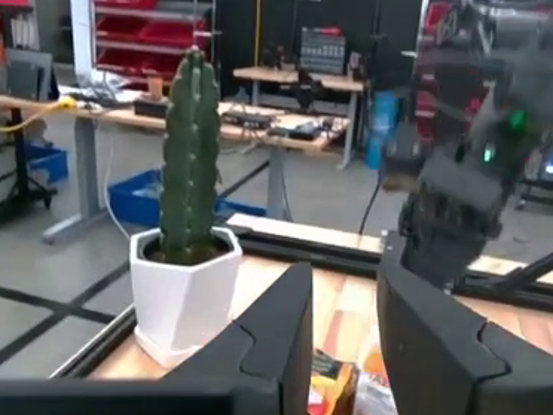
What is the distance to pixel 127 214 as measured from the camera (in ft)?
10.043

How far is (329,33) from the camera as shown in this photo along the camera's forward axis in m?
4.749

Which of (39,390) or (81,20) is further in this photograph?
(81,20)

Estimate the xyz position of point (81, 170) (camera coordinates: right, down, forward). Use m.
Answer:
(-1.171, -0.224, 2.948)

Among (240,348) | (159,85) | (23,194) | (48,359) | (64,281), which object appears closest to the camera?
(240,348)

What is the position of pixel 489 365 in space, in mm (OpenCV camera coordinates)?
(28, 20, 61)

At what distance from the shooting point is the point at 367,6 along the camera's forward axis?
465.8cm

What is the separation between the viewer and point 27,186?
3.108m

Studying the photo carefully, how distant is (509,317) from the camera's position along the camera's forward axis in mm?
742

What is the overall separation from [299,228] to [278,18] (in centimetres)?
444.2

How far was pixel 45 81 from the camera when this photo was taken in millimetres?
2540

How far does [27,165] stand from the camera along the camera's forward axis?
3209 millimetres

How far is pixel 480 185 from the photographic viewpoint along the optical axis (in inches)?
13.63

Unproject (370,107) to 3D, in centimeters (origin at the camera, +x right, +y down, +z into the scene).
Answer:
(92.9, -97.9, 468.0)

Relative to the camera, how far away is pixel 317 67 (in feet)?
15.855

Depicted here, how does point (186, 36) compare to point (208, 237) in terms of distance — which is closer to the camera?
point (208, 237)

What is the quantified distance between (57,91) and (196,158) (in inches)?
94.84

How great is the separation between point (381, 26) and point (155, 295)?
4610 millimetres

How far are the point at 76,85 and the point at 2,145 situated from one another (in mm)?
577

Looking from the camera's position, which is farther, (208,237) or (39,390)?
(208,237)

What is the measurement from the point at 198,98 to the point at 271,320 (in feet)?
1.535

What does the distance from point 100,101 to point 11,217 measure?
1.081m

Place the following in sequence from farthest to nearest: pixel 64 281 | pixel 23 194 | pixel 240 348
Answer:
pixel 23 194 > pixel 64 281 > pixel 240 348
